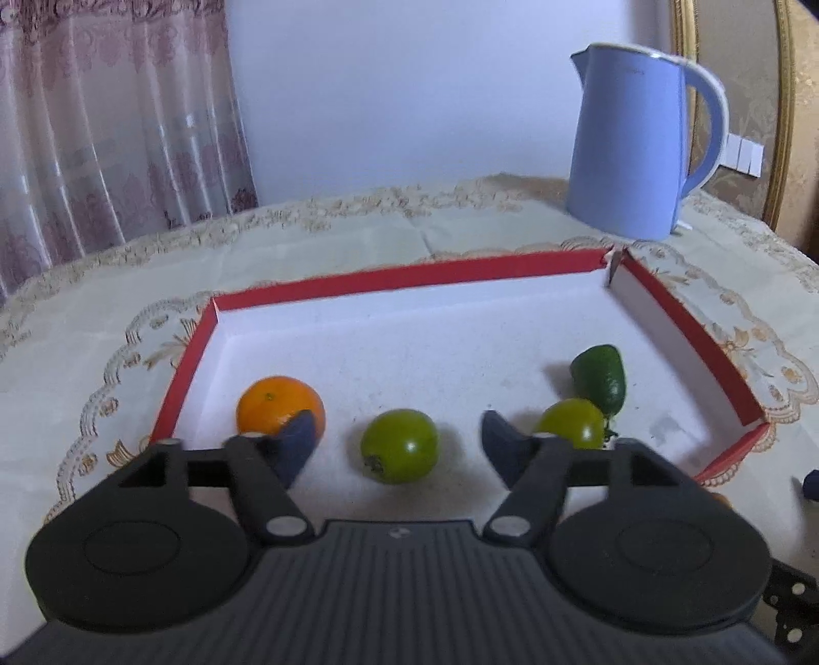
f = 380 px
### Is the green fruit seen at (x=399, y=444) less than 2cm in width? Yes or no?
No.

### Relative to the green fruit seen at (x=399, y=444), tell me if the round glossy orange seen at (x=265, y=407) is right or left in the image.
Left.

